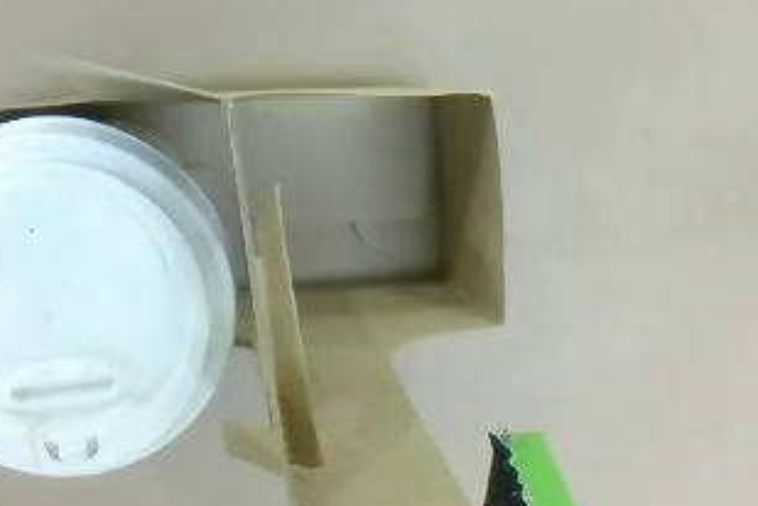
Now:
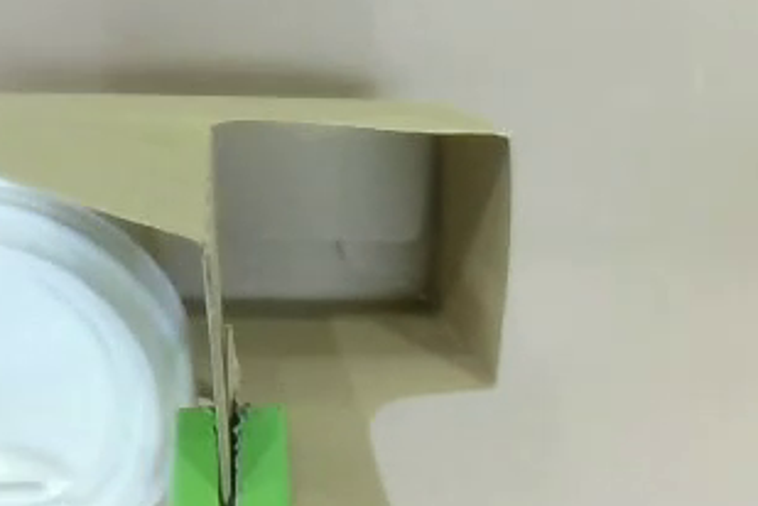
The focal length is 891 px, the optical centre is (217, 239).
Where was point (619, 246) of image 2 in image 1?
[709, 242]
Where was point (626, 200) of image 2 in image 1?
[713, 194]
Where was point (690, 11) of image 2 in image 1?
out of view
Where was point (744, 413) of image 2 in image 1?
out of view
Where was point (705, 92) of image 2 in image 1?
out of view
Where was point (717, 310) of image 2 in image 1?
out of view
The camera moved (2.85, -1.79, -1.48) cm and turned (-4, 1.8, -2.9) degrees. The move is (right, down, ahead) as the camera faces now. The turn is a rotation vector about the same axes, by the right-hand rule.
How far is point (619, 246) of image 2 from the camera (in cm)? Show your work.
In image 1: (709, 242)
Lens distortion: too large to triangulate
Estimated depth ≈ 40.7 cm
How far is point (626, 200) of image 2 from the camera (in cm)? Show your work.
In image 1: (713, 194)
Lens distortion: too large to triangulate
Estimated depth ≈ 40.2 cm
